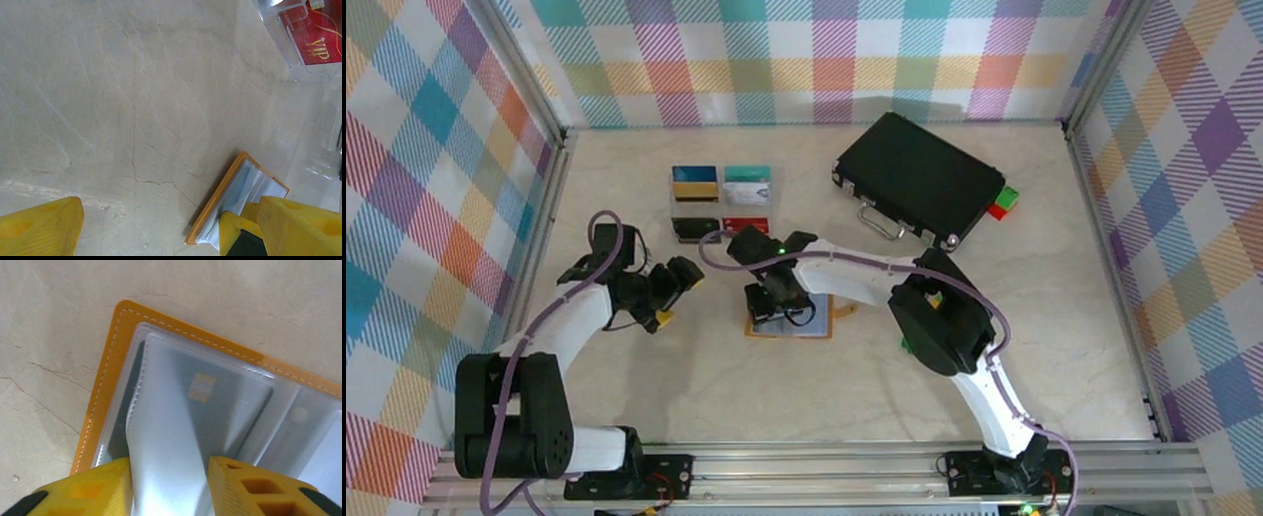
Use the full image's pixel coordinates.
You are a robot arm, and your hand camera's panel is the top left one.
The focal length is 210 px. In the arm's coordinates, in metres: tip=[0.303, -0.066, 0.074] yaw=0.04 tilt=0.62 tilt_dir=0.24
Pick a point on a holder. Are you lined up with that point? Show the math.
Holder: at (235, 186)
Going straight down, the gripper lands at: (118, 158)
Gap right in the image: about 0.115 m
Gap up in the image: about -0.062 m
Image right, in the arm's axes = (cos(yaw), sin(yaw)) = (cos(0.04), sin(0.04)) = (0.999, 0.040)
Image up, in the arm's axes = (-sin(yaw), cos(yaw)) = (-0.040, 0.999)
Move = gap right * image right + gap up * image up = 0.115 * (0.999, 0.040) + (-0.062) * (-0.040, 0.999) = (0.117, -0.057) m
New position = tip + move = (0.303, -0.066) + (0.117, -0.057) = (0.420, -0.123) m
Length of the move = sqrt(0.117^2 + (-0.057)^2) = 0.130 m
Lined up (within 0.02 m)? 0.130 >= 0.02, so no
